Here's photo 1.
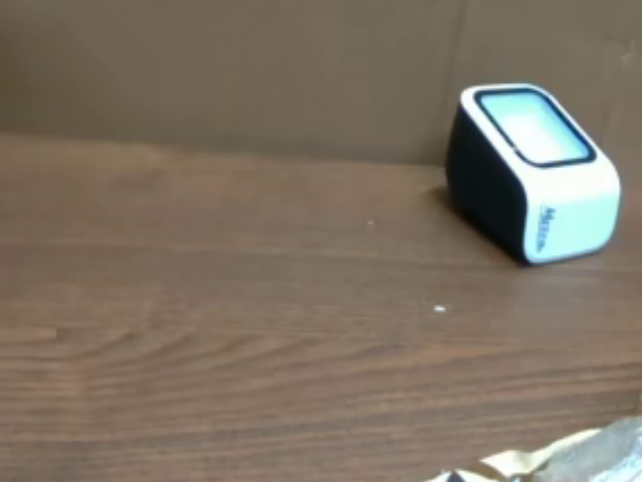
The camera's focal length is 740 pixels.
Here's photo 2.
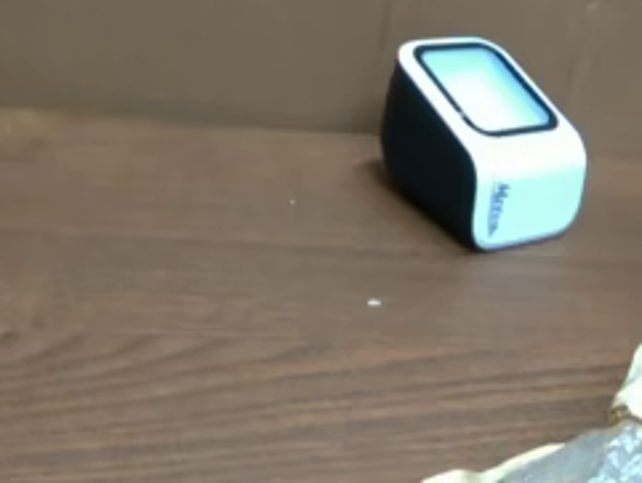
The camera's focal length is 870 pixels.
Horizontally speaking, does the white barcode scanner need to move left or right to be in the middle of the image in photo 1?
Left.
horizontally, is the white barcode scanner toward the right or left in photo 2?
Right.
